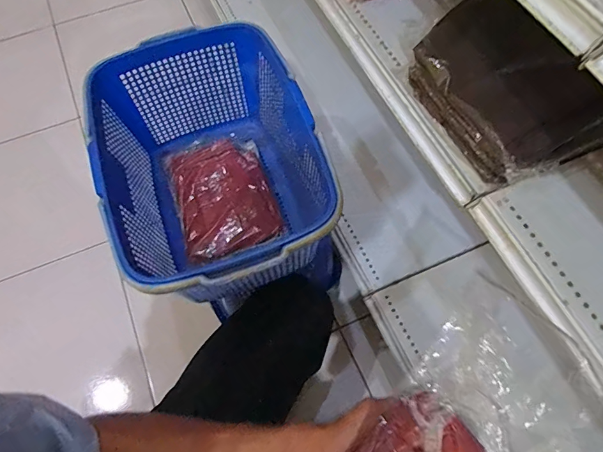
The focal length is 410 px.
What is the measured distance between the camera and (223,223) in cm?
71.5

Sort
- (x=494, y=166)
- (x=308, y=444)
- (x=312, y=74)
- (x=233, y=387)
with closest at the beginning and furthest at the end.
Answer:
1. (x=308, y=444)
2. (x=494, y=166)
3. (x=233, y=387)
4. (x=312, y=74)

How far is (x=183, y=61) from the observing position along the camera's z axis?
67.0cm

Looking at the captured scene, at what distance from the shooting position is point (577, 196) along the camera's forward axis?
1.632 feet

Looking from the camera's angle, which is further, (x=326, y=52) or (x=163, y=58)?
(x=326, y=52)

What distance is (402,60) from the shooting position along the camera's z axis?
2.023 feet

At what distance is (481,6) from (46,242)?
1155mm

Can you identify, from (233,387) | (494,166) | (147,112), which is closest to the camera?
(494,166)

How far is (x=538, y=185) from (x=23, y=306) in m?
1.072

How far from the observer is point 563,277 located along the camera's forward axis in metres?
0.454

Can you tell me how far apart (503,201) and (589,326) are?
156 mm

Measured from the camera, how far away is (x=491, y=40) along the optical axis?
1.704 ft

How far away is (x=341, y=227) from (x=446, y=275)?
0.673 ft

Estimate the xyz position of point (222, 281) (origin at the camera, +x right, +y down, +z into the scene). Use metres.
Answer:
(-0.092, 0.065, 0.476)

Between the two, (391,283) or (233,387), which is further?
(391,283)

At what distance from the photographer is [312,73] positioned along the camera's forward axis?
93.2cm

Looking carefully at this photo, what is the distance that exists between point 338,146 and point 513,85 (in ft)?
1.367

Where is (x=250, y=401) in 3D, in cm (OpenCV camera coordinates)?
(-8.0, 27.0, 63.5)

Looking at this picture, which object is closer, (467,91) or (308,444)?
(308,444)

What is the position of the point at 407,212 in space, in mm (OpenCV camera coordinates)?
(205, -26, 806)

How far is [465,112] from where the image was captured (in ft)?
1.663

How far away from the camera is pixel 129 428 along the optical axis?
37.8cm

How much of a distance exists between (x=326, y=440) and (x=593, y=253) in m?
0.354
